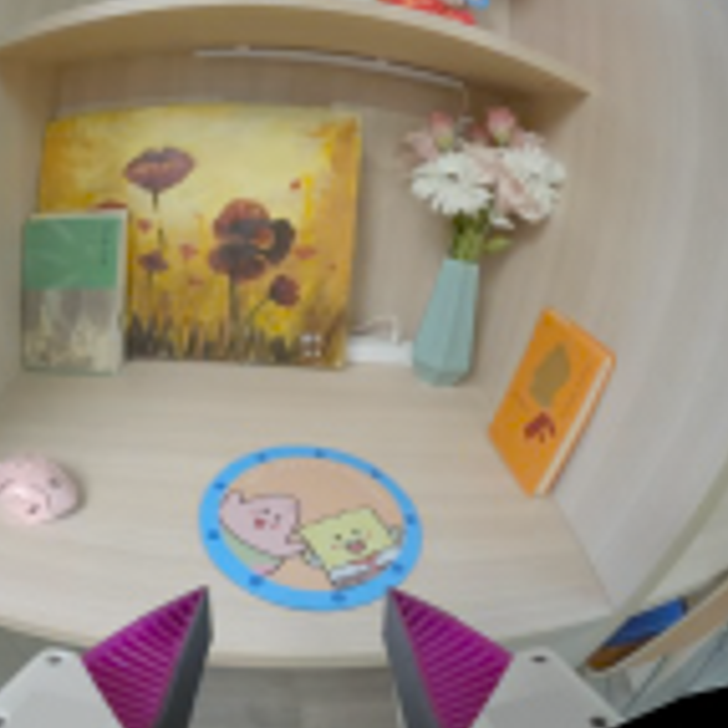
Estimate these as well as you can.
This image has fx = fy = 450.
[INFO] the green book at x=73, y=292 depth from viewpoint: 21 in.
[INFO] further back: the light wooden desk at x=155, y=567 or the flower painting at x=206, y=221: The flower painting.
[INFO] depth order the surface at x=460, y=588 vs the orange book at x=547, y=394 - farther: The orange book at x=547, y=394.
[INFO] lens-to-small pink-and-white mouse at x=38, y=496 distance: 12 in.
[INFO] 3D distance between the light wooden desk at x=155, y=567 and the orange book at x=547, y=394: 18 in.
[INFO] distance from camera to the surface at x=78, y=145: 20 in.
[INFO] camera range to the surface at x=78, y=364: 22 in.
